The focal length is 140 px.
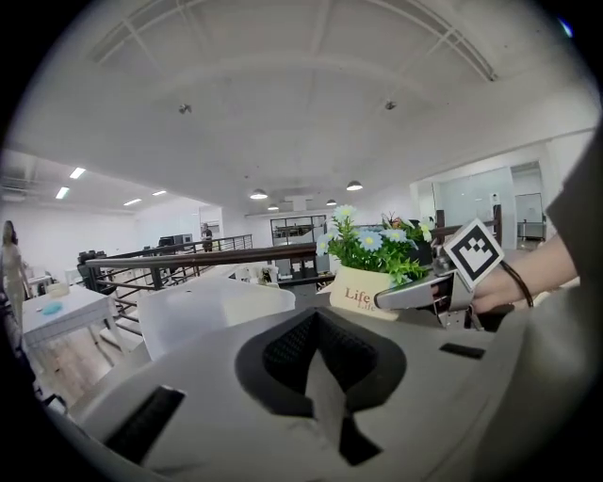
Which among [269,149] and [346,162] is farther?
[346,162]

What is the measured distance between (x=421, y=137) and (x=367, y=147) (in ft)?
5.073

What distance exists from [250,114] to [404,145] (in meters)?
3.780

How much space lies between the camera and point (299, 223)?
748.4 cm

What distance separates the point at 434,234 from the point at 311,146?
373.8 cm

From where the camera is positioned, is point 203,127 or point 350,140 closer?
point 203,127

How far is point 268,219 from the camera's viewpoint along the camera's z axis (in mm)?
7202

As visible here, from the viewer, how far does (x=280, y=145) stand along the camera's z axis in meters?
3.289

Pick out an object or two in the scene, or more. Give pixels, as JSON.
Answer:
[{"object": "pot", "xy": [356, 294]}, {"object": "basket", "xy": [212, 316]}]

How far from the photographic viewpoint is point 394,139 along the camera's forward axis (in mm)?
3255

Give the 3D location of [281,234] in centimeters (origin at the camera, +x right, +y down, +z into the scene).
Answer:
(-171.9, -11.6, 738.6)

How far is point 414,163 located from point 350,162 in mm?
2048

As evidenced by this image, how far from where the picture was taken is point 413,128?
2.566 m

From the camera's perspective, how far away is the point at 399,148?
10.511ft

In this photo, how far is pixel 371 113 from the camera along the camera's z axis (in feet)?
7.955

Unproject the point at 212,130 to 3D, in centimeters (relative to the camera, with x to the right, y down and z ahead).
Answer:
(-207.6, -219.1, 213.5)

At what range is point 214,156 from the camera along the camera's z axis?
9.521ft

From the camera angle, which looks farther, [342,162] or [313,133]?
[342,162]
